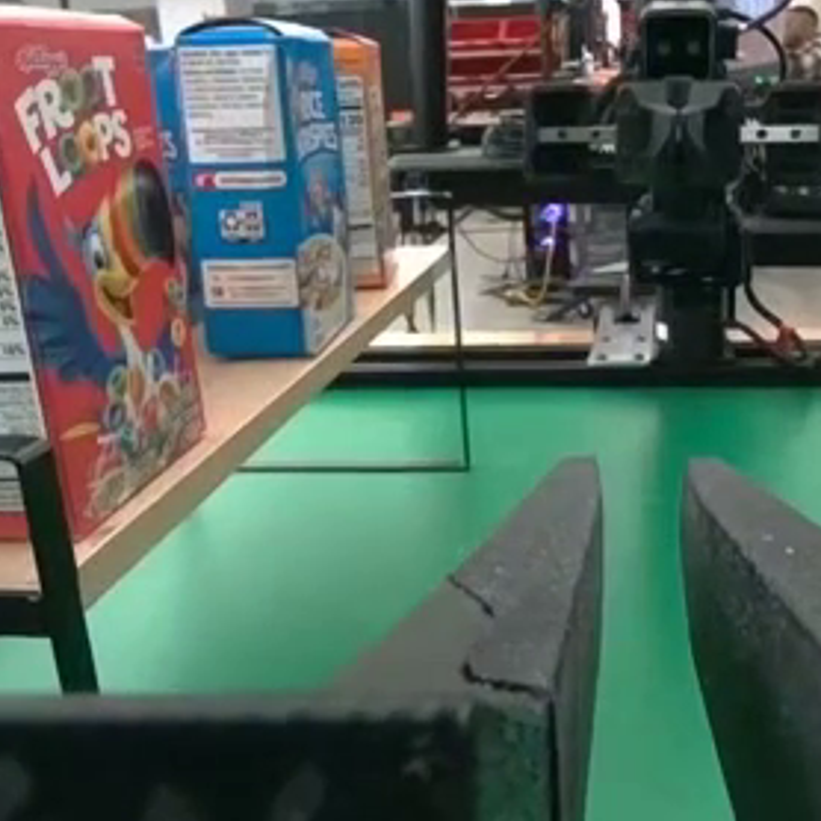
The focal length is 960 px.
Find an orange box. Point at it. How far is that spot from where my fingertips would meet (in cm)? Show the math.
Where the fingertips would meet: pixel (643, 498), depth ≈ 11.0 cm
Orange box: pixel (358, 57), depth ≈ 45.6 cm
Forward = object depth - fingertip depth = 45.6 - 11.0 = 34.6 cm
Right of the fingertips ≈ -10.4 cm
Down from the fingertips ≈ -14.9 cm
Total distance = √(forward² + right² + down²) = √(34.6² + (-10.4)² + (-14.9)²) = 39.1 cm
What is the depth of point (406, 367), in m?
0.81
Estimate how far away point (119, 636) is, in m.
0.46
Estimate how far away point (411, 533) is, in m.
0.55
